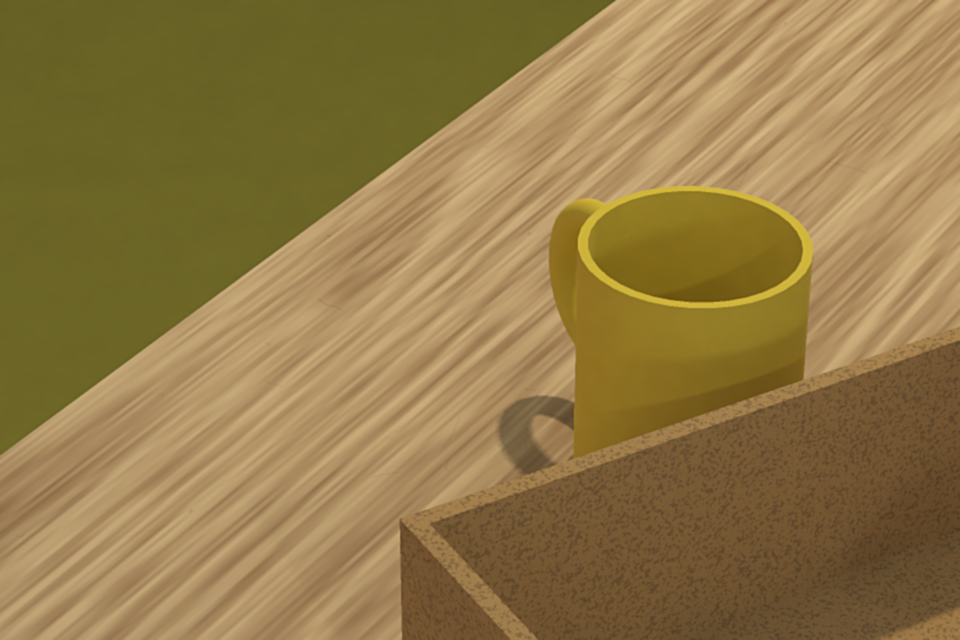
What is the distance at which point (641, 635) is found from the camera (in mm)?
804

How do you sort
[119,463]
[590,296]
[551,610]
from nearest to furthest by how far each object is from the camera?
[551,610] < [590,296] < [119,463]

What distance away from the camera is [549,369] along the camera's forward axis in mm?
936

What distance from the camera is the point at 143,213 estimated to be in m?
2.283

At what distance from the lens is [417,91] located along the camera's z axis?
2.459 m

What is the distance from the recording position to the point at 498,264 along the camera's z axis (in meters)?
0.992

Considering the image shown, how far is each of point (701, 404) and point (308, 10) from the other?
5.912 feet

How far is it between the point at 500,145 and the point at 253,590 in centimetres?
28.1

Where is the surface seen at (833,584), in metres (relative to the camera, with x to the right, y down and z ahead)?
(0.105, 0.078, 0.834)

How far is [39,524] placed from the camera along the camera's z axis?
864mm

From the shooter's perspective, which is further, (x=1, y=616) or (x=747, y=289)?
(x=747, y=289)

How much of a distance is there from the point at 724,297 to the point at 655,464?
12.6 centimetres

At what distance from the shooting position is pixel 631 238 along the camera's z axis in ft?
2.861

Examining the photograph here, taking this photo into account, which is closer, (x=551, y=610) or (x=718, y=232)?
(x=551, y=610)

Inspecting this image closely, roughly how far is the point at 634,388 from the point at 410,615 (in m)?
0.119

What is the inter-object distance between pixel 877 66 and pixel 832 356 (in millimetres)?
212

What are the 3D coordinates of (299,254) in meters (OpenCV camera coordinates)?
(-0.064, -0.023, 0.997)

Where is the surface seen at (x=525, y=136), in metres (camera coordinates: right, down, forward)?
(0.017, -0.070, 1.069)

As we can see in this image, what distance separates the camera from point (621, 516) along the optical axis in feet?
2.546

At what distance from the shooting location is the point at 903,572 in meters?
0.838

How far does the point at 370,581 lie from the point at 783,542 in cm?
12.4

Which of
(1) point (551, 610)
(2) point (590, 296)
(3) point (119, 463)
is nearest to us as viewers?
(1) point (551, 610)
